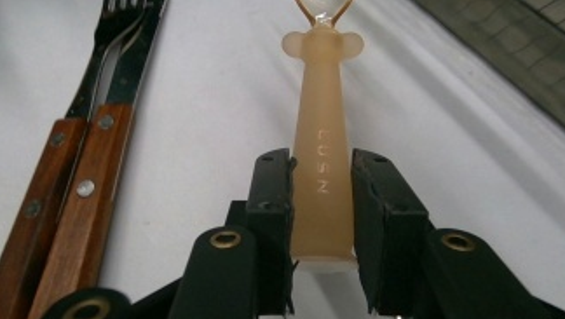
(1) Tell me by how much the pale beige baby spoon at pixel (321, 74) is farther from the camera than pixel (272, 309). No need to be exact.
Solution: Around 3cm.
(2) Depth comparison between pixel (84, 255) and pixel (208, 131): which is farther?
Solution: Pixel (208, 131).
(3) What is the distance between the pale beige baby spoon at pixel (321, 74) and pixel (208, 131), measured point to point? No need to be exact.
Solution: Around 6cm.
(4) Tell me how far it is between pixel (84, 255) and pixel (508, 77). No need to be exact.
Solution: Around 17cm.
